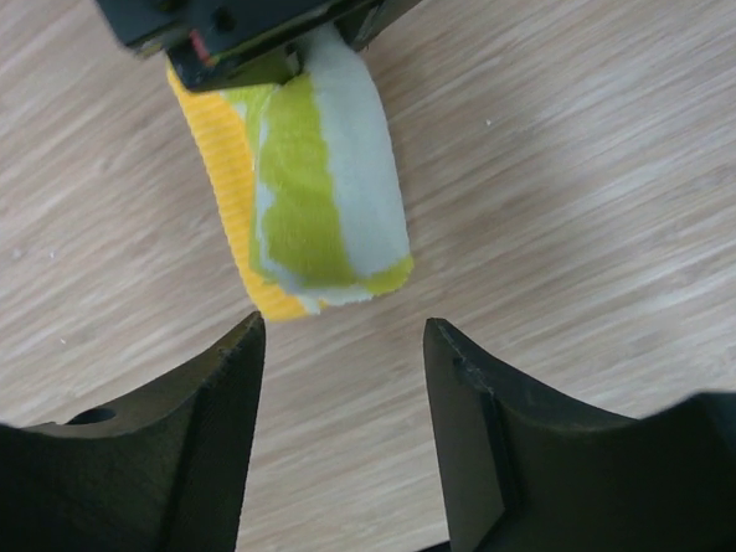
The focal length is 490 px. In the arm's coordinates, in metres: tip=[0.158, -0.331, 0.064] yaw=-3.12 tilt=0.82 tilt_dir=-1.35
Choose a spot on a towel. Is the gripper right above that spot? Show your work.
Towel: at (299, 158)
Going straight down, the gripper lands at: (377, 306)
Error right in the picture ≈ -0.014 m
Error up in the picture ≈ 0.052 m
Picture right, in the arm's axes = (cos(yaw), sin(yaw)) = (cos(-3.12), sin(-3.12)) = (-1.000, -0.022)
Picture up, in the arm's axes = (-sin(yaw), cos(yaw)) = (0.022, -1.000)
Move = error right × picture right + error up × picture up = -0.014 × (-1.000, -0.022) + 0.052 × (0.022, -1.000) = (0.015, -0.052) m
Target = tip + move = (0.158, -0.331) + (0.015, -0.052) = (0.173, -0.383) m
Distance to move = √(0.015² + (-0.052)²) = 0.054 m
Lined up (within 0.02 m)? 0.054 ≥ 0.02, so no
